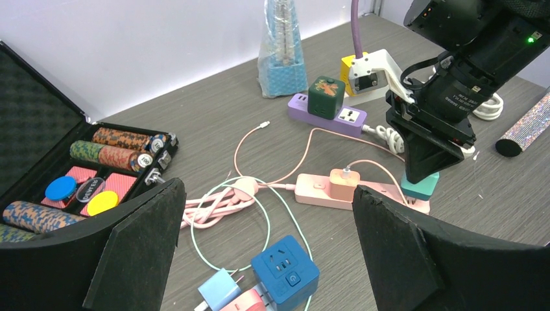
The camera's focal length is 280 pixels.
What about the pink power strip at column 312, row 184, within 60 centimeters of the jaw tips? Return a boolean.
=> True
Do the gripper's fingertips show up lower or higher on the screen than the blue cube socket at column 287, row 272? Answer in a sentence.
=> The gripper's fingertips are higher in the image.
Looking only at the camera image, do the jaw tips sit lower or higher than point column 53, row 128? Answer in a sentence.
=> In the camera image, the jaw tips appear lower than point column 53, row 128.
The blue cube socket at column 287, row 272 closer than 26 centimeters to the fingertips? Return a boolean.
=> True
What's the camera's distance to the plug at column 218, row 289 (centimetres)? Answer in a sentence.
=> Seen from the camera, the plug at column 218, row 289 lies at a depth of 36.0 centimeters.
